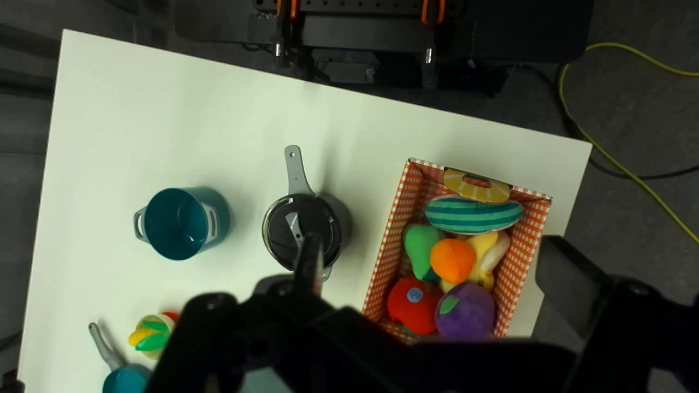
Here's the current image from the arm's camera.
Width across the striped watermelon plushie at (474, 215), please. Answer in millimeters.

42

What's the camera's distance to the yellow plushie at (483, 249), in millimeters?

524

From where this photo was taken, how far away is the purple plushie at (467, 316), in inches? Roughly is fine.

19

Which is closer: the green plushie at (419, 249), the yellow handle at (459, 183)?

yellow handle

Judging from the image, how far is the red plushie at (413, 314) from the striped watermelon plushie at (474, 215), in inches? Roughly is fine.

7

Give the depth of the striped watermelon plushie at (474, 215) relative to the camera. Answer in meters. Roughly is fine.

0.48

